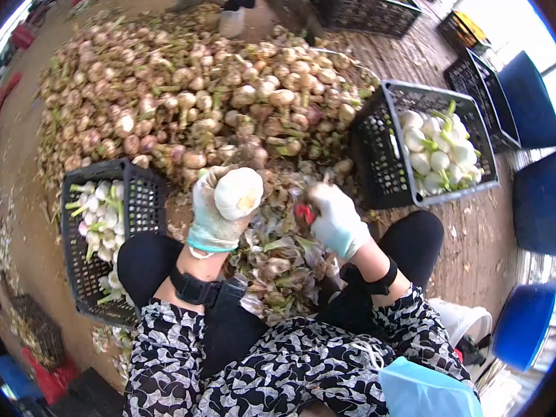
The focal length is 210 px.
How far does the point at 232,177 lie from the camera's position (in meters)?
0.231

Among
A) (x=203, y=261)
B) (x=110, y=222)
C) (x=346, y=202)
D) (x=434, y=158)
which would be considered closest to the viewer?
(x=203, y=261)

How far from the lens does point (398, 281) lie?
0.892ft

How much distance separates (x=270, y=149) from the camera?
25.23 inches

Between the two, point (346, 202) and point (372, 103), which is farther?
point (372, 103)

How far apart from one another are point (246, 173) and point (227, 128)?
44.2 centimetres

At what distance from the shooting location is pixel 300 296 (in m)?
0.568

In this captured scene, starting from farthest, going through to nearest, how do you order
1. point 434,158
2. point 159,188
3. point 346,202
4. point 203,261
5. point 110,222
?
1. point 159,188
2. point 110,222
3. point 434,158
4. point 346,202
5. point 203,261

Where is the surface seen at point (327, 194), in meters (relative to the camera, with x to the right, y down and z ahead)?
(0.074, -0.020, 0.316)

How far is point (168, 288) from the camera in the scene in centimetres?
23.9

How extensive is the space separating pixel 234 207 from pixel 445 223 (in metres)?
0.747

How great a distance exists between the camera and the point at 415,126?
1.454ft

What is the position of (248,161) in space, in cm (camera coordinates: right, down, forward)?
(-4.0, -6.4, 28.2)

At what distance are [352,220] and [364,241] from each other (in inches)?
1.47

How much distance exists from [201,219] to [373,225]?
0.529 meters

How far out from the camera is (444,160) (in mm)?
417

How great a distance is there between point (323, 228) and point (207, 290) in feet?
0.582

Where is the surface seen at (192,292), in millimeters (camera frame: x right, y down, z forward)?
(-105, 107, 238)

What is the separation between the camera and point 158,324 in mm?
217

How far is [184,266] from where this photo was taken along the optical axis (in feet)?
0.799

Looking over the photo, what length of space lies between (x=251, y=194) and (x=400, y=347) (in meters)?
0.309

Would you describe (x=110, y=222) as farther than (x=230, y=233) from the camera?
Yes
